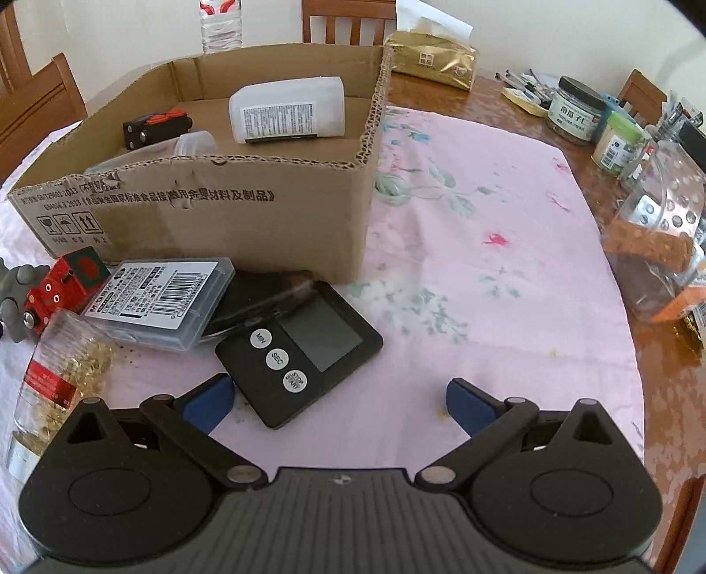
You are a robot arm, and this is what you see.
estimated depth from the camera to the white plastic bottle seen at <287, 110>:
20cm
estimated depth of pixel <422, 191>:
23cm
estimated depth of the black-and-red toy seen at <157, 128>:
22cm
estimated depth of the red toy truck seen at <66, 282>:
13cm
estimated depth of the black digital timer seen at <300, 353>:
15cm
